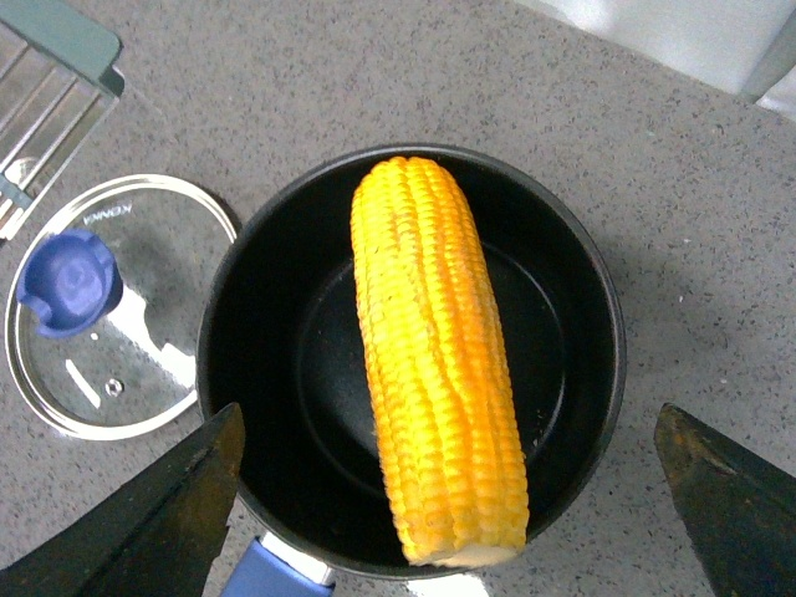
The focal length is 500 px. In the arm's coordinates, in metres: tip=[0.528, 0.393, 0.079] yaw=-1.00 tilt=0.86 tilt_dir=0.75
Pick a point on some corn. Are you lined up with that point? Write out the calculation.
Corn: pixel (452, 459)
Going straight down, the gripper lands at: (458, 431)
Gap right in the picture ≈ -0.003 m
Gap up in the picture ≈ -0.008 m
Picture right, in the arm's axes = (cos(yaw), sin(yaw)) = (cos(-1.00), sin(-1.00)) = (0.540, -0.841)
Picture up, in the arm's axes = (-sin(yaw), cos(yaw)) = (0.841, 0.540)
Move = gap right × picture right + gap up × picture up = -0.003 × (0.540, -0.841) + (-0.008) × (0.841, 0.540) = (-0.008, -0.002) m
Target = tip + move = (0.528, 0.393) + (-0.008, -0.002) = (0.520, 0.391) m
Distance to move = √((-0.008)² + (-0.002)²) = 0.008 m
Lined up (within 0.02 m)? 0.008 < 0.02, so yes
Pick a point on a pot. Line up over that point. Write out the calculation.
Pot: pixel (280, 345)
Going straight down, the gripper lands at: (458, 431)
Gap right in the picture ≈ -0.104 m
Gap up in the picture ≈ 0.051 m
Picture right, in the arm's axes = (cos(yaw), sin(yaw)) = (cos(-1.00), sin(-1.00)) = (0.540, -0.841)
Picture up, in the arm's axes = (-sin(yaw), cos(yaw)) = (0.841, 0.540)
Move = gap right × picture right + gap up × picture up = -0.104 × (0.540, -0.841) + 0.051 × (0.841, 0.540) = (-0.013, 0.115) m
Target = tip + move = (0.528, 0.393) + (-0.013, 0.115) = (0.515, 0.508) m
Distance to move = √((-0.013)² + 0.115²) = 0.116 m
Lined up to begin with (within 0.02 m)? 0.116 ≥ 0.02, so no
